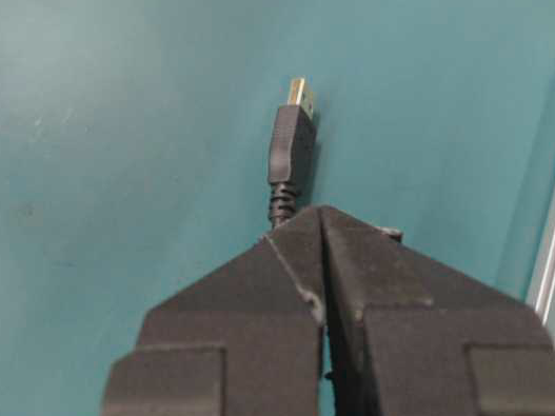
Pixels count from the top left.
**Question:** Quick one: the spot at (x=446, y=202) or the spot at (x=87, y=396), which is farther out from the camera?
**Answer:** spot at (x=446, y=202)

**Question:** What's the z-distance of the spot at (x=4, y=283) from the camera, in inches? Just the number.
**Answer:** 7.7

**Question:** What's the spatial distance between the spot at (x=308, y=5) and the spot at (x=480, y=338), in inches? Just the number.
**Answer:** 7.8

**Question:** Which is further off, the spot at (x=308, y=5) or the spot at (x=480, y=338)?
**Answer:** spot at (x=308, y=5)

**Question:** Camera-to-spot at (x=104, y=3) range, in inches? Just the number.
**Answer:** 9.6

**Question:** For this image, determine the depth of the spot at (x=126, y=331). I need it in inches. Just the number.
**Answer:** 7.7

**Question:** Between the spot at (x=104, y=3) and the spot at (x=4, y=283), what's the distance, in inches? Just the number.
**Answer:** 4.2

